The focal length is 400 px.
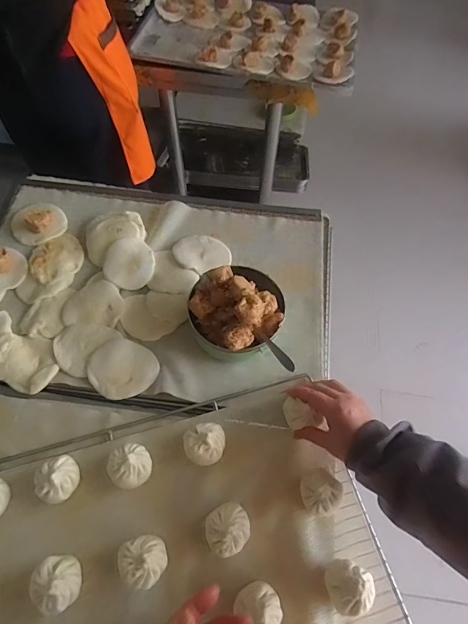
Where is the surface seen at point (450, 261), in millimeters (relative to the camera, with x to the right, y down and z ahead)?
(905, -212, 1690)

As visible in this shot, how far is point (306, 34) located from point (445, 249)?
3.405 feet

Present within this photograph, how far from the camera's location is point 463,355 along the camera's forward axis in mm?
1578

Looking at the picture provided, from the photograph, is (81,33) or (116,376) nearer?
(116,376)

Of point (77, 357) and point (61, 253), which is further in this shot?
point (61, 253)

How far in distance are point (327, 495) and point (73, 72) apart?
95.1 centimetres

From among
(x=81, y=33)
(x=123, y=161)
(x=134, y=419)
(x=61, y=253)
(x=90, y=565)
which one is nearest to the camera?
(x=90, y=565)

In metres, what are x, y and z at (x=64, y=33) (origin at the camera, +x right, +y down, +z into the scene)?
(-0.344, -0.567, 0.821)

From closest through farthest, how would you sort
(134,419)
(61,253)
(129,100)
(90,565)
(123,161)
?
(90,565) < (134,419) < (61,253) < (129,100) < (123,161)

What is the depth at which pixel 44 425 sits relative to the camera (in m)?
0.564

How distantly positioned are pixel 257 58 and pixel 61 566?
3.718 feet

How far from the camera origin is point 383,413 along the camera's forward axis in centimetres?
146.2

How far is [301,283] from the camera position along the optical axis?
27.41 inches

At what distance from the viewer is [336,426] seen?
0.500m

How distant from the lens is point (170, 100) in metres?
1.220

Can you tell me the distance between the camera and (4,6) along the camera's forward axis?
2.490 feet

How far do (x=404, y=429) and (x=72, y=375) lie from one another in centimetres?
46.1

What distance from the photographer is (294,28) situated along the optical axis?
3.752ft

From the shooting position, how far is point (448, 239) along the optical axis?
5.617 feet

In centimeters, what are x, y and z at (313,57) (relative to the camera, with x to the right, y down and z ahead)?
(21.8, -69.5, 110.3)

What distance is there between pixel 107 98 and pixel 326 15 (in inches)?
28.22

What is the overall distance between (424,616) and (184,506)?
3.443 feet

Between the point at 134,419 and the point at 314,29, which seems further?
the point at 314,29
